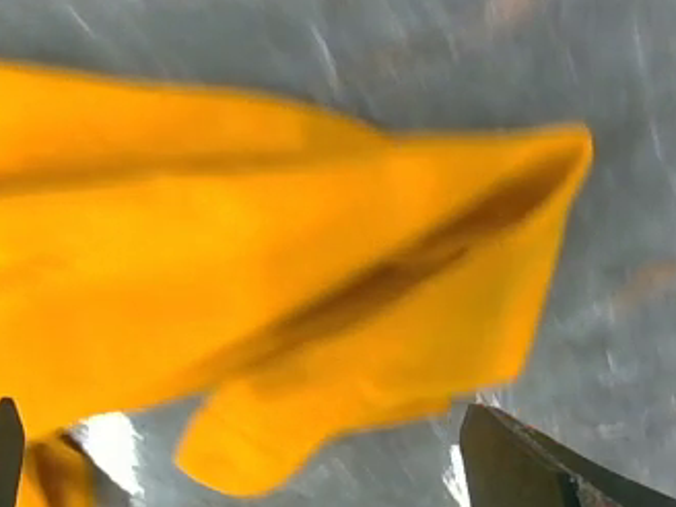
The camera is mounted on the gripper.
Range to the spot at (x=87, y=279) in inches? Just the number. 9.4
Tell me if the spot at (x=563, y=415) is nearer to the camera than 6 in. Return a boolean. false
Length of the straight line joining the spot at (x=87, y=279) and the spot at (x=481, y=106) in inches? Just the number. 5.4
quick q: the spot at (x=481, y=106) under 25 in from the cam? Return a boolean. true
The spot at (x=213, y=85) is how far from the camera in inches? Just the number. 10.7
